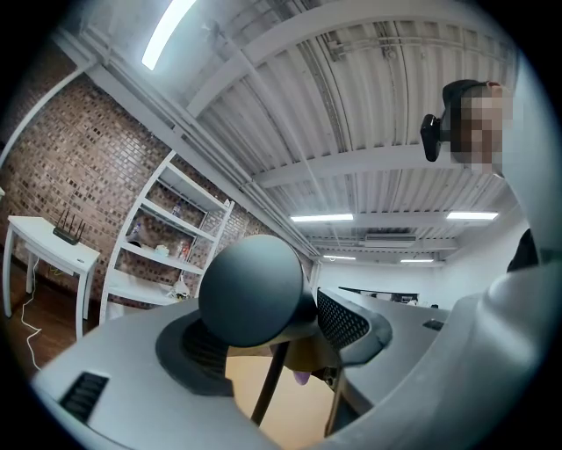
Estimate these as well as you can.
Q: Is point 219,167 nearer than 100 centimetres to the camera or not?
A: No.
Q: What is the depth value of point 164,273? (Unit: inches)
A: It's 56 inches away.
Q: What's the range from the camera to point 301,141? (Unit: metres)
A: The camera is 1.72 metres from point 301,141.
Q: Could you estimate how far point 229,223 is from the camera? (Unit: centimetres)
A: The depth is 243 centimetres.
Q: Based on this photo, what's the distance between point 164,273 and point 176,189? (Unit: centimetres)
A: Around 119 centimetres, point to point.
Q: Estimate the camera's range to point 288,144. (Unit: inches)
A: 73 inches or so.
